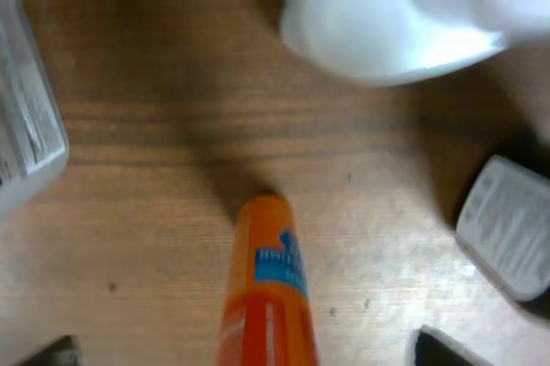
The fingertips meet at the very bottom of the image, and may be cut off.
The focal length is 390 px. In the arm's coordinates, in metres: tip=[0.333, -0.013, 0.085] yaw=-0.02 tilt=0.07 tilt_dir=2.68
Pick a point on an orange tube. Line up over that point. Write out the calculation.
Orange tube: at (263, 313)
Where the gripper would land: (229, 357)
Error right in the picture ≈ 0.008 m
Error up in the picture ≈ 0.006 m
Picture right, in the arm's axes = (cos(yaw), sin(yaw)) = (cos(-0.02), sin(-0.02)) = (1.000, -0.020)
Picture up, in the arm's axes = (-sin(yaw), cos(yaw)) = (0.020, 1.000)
Move = error right × picture right + error up × picture up = 0.008 × (1.000, -0.020) + 0.006 × (0.020, 1.000) = (0.008, 0.006) m
Goal = tip + move = (0.333, -0.013) + (0.008, 0.006) = (0.341, -0.007) m
Distance to move = √(0.008² + 0.006²) = 0.010 m
Lined up before the move (within 0.02 m)? 0.010 < 0.02, so yes
